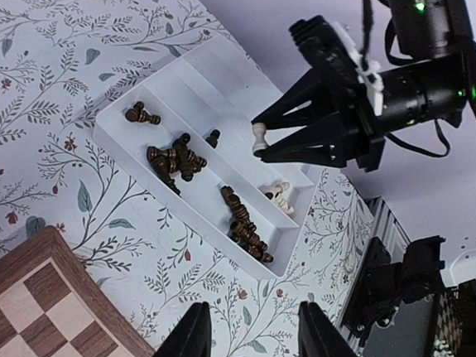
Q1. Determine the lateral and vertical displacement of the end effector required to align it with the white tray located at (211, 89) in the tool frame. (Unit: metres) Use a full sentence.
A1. To center the white tray on the tool axis, the gripper moves 0.059 metres to the left and 0.030 metres up.

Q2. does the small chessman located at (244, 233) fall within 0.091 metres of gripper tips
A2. no

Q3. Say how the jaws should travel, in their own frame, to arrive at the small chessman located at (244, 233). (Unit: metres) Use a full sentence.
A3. In the end effector's frame, the offset from the fingertips to the small chessman located at (244, 233) is 0.012 metres to the left, 0.114 metres down and 0.193 metres forward.

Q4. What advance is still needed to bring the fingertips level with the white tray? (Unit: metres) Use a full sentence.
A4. Moving straight along its axis, the tool tip reaches the level of the white tray after 0.313 metres.

